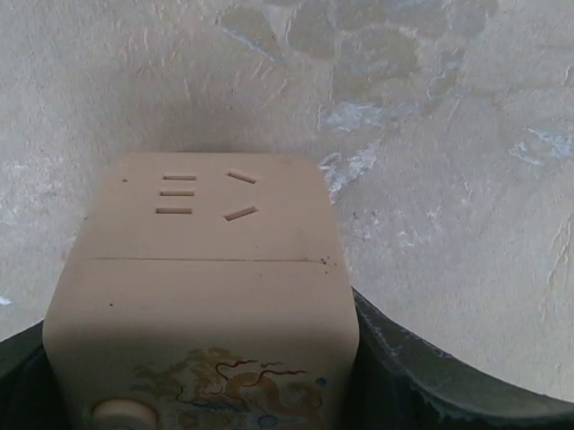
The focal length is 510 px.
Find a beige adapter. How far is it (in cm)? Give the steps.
Position in the image: (202, 337)
Edge pixels: (46, 316), (356, 316)
Apparent span = 356 - 46 = 310 px
True span: about 5.4 cm
Distance from the camera = focal length * true span / apparent span = 510 * 5.4 / 310 = 8.9 cm
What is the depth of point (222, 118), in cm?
15.8
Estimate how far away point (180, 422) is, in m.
0.097
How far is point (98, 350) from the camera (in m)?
0.086
